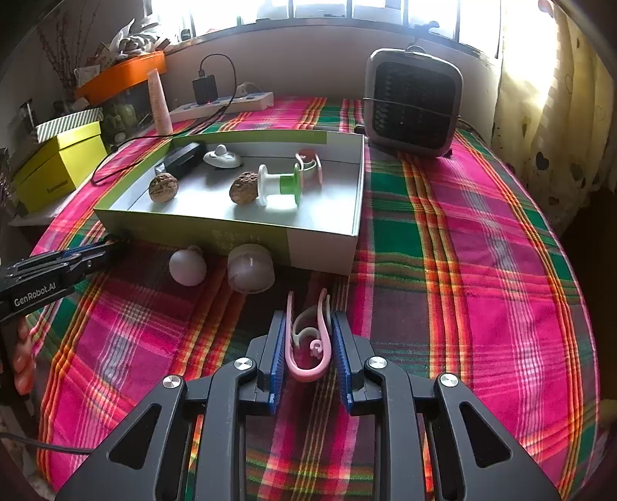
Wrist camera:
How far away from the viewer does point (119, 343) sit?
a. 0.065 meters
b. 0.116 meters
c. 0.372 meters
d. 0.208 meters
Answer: b
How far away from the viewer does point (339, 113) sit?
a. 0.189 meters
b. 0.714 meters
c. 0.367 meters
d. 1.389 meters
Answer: c
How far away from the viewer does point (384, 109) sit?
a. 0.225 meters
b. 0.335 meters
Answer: a
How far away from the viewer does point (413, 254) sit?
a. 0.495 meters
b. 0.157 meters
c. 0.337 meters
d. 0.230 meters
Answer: b
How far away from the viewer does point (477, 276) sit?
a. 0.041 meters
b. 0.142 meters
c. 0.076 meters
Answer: b
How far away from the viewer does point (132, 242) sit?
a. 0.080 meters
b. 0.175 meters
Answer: b
